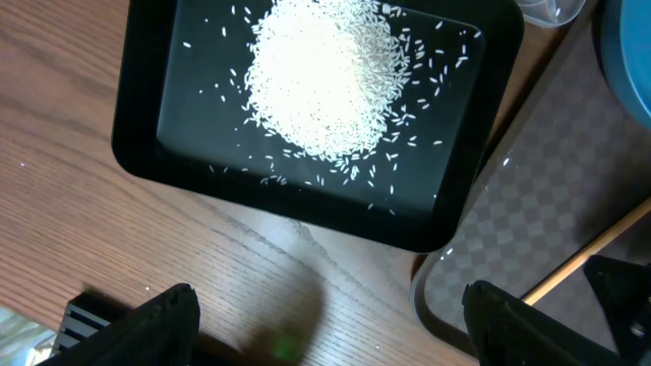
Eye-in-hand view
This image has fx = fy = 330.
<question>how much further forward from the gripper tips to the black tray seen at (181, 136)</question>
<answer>20.5 cm</answer>
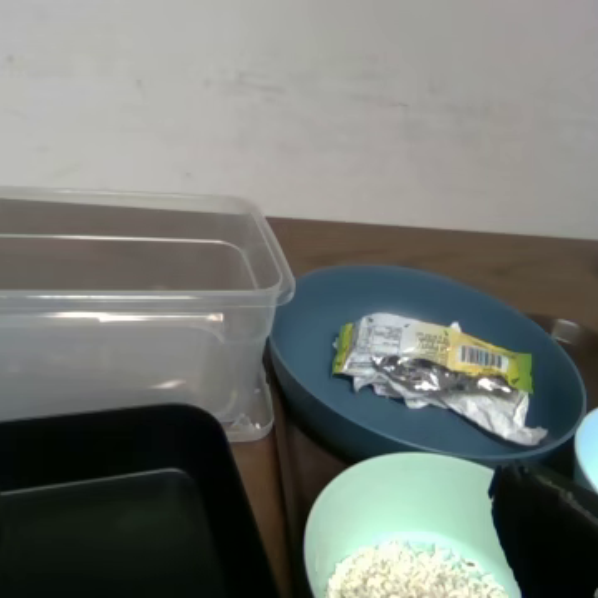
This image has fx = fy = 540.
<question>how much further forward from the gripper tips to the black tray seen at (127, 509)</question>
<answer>12.8 cm</answer>
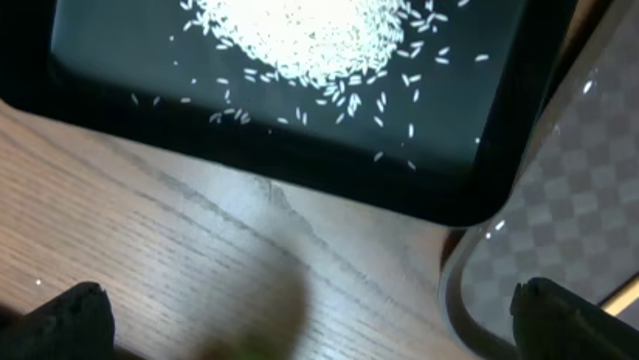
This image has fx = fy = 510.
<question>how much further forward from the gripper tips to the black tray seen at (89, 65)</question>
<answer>20.3 cm</answer>
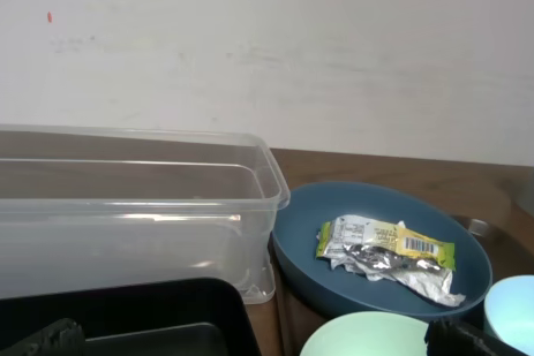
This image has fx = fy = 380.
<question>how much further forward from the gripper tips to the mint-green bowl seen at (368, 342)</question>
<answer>12.4 cm</answer>
